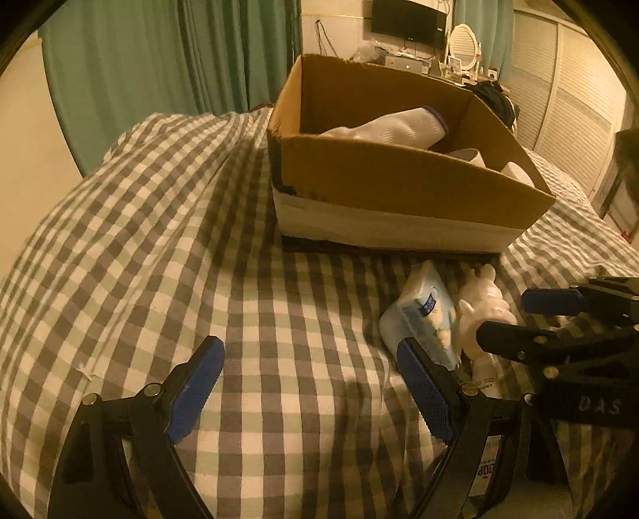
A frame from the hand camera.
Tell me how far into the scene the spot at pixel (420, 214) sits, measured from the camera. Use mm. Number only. 151
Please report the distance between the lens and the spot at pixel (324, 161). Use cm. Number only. 11.7
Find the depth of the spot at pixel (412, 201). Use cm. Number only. 14.0
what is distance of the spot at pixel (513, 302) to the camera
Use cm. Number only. 16.9
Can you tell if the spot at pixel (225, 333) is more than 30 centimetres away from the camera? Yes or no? no
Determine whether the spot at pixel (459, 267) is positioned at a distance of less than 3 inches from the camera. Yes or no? no
